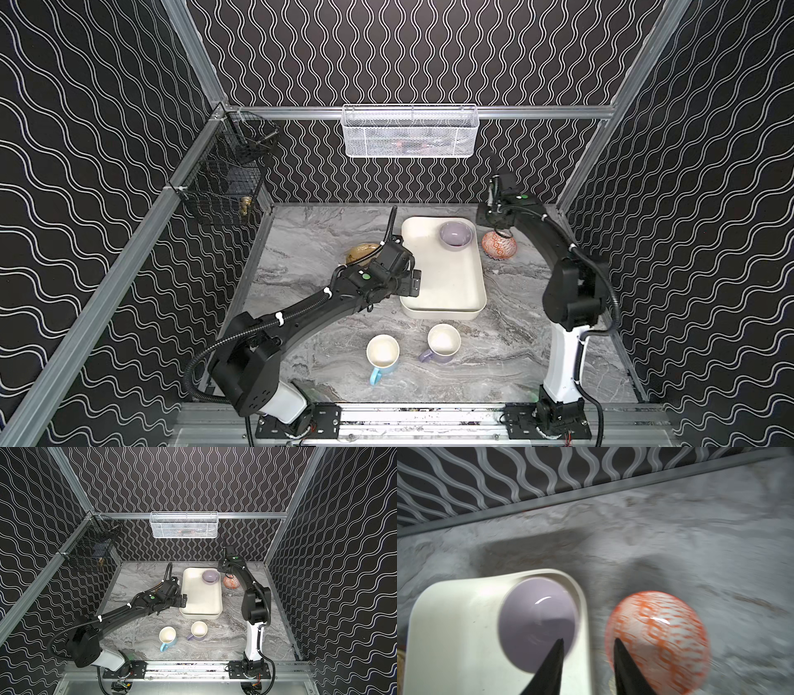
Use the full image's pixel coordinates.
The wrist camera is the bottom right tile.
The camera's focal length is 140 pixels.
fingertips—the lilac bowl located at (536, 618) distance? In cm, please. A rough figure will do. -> 14
